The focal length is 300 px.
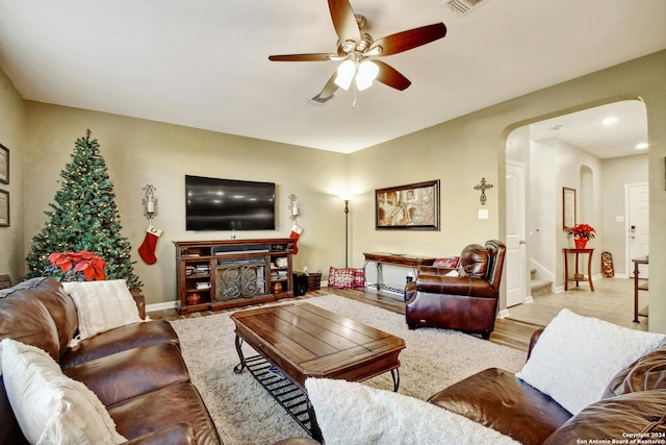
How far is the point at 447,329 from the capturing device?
3.36 meters

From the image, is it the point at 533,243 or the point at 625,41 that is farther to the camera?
the point at 533,243

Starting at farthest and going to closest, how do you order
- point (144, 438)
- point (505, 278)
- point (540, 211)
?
point (540, 211), point (505, 278), point (144, 438)

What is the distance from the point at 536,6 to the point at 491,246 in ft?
6.95

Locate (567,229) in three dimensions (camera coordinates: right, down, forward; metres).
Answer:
(4.47, 0.14, 5.80)

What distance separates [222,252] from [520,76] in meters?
4.23

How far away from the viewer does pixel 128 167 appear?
419 centimetres

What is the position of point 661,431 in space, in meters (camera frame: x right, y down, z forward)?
(0.51, 0.32, 0.47)

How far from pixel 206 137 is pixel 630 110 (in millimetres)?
6102

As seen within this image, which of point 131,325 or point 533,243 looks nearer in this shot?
point 131,325

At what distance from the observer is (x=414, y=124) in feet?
15.0

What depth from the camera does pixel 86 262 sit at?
269cm

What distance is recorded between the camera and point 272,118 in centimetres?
424

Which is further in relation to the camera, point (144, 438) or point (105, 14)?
point (105, 14)

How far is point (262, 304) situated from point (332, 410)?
4204mm

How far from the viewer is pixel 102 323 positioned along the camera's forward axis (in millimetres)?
2080

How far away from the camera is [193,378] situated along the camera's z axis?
2275 mm

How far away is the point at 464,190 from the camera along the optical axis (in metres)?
4.22

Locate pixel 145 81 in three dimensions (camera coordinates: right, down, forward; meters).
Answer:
(-1.95, -1.46, 3.16)

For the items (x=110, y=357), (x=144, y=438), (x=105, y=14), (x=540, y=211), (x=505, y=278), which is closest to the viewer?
(x=144, y=438)

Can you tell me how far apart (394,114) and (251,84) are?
6.31ft

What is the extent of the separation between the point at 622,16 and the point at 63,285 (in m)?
4.39

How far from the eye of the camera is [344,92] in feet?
11.4
